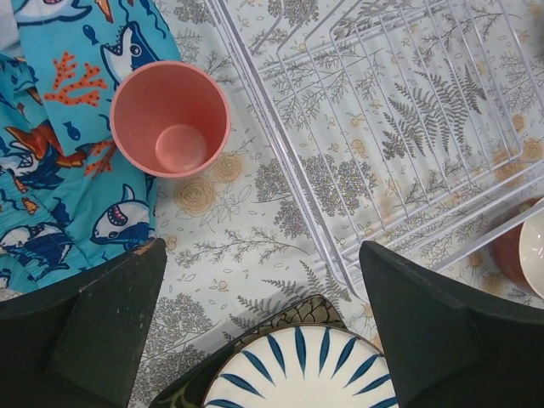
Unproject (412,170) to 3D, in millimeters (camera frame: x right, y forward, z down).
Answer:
(164, 370, -41)

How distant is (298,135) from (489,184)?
0.237m

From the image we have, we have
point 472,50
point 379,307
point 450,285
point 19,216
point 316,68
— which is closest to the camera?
point 450,285

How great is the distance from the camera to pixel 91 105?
0.259 meters

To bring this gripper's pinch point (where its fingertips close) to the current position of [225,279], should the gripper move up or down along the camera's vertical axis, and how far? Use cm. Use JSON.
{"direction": "down", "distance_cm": 5.3}

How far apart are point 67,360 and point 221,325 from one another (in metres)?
0.261

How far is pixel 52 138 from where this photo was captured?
0.858 ft

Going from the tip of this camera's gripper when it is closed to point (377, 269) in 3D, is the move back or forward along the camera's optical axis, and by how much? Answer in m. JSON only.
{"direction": "back", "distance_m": 0.023}

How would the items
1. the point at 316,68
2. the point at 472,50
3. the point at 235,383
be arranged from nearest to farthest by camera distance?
1. the point at 235,383
2. the point at 316,68
3. the point at 472,50

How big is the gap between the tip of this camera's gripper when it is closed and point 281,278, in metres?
0.197

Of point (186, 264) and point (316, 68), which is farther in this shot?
point (316, 68)

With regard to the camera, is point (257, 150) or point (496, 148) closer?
point (257, 150)

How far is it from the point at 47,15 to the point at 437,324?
328mm

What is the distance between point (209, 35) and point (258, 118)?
97 mm

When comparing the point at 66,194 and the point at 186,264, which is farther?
the point at 186,264

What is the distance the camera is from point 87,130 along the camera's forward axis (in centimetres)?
25.7

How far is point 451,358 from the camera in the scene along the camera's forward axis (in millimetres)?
77

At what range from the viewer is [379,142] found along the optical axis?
0.363 meters

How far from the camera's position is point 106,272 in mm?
101

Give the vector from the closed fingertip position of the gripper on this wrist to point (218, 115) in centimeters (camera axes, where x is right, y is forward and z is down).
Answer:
(-3.4, 10.4, -8.8)

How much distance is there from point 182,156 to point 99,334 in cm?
24.9

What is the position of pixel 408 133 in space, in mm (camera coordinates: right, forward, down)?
(160, 370, -83)

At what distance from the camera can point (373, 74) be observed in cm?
36.5

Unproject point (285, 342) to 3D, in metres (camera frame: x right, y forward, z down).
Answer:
(0.019, 0.312, 0.127)

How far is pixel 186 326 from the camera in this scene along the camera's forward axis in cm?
32.0

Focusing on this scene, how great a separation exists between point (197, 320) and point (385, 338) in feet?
0.783

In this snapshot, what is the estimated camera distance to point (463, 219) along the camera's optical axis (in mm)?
376
